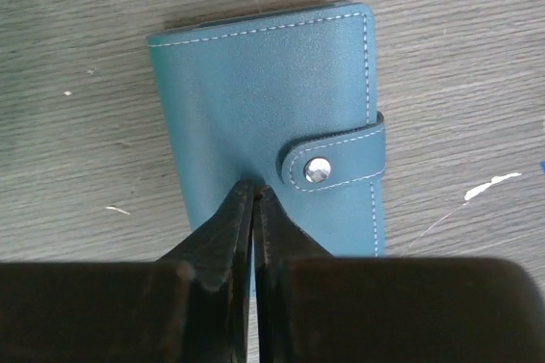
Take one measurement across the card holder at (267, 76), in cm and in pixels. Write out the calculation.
Actual size ≈ 7.2 cm
Edge pixels: (172, 148), (383, 126)
Size in pixels = √((383 − 172)² + (148 − 126)²) = 212 px
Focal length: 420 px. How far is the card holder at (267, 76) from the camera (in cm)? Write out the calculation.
Depth = focal length × actual size ÷ size in pixels = 420 × 7.2 ÷ 212 = 14.3 cm
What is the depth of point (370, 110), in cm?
14.1
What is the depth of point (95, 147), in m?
0.158
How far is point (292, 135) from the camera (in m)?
0.138
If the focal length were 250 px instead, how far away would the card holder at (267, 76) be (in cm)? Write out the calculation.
Depth = focal length × actual size ÷ size in pixels = 250 × 7.2 ÷ 212 = 8.5 cm
